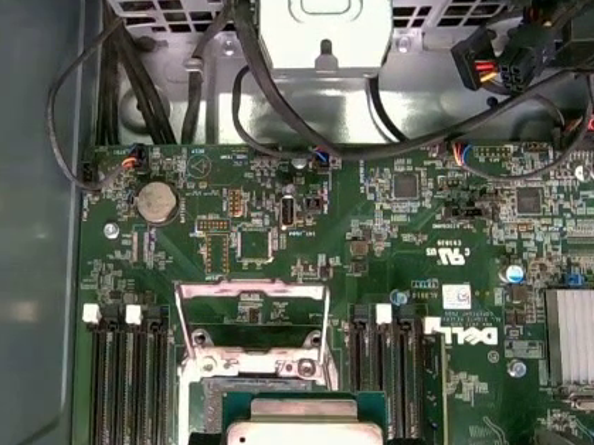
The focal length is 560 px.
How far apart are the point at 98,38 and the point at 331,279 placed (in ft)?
0.539

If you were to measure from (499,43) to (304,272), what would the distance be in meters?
0.145

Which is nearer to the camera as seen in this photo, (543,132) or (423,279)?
(423,279)

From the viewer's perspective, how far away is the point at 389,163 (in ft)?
0.928

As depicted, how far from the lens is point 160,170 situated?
279 mm

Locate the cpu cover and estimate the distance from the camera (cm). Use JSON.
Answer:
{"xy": [251, 322], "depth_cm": 27.4}

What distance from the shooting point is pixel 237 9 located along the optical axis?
21.8 centimetres

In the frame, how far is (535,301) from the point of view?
10.95 inches

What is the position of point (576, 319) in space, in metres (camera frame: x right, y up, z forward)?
(0.126, -0.044, 0.269)

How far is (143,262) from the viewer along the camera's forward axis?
27.5 cm

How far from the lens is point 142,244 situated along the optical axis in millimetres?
276

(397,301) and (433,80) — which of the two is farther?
(433,80)

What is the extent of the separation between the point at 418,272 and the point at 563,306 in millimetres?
65

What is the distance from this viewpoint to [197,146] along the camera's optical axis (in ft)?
0.922

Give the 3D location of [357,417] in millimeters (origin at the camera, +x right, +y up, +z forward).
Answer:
(15, -50, 149)

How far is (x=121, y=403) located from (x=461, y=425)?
0.160 meters

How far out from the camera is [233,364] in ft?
0.869
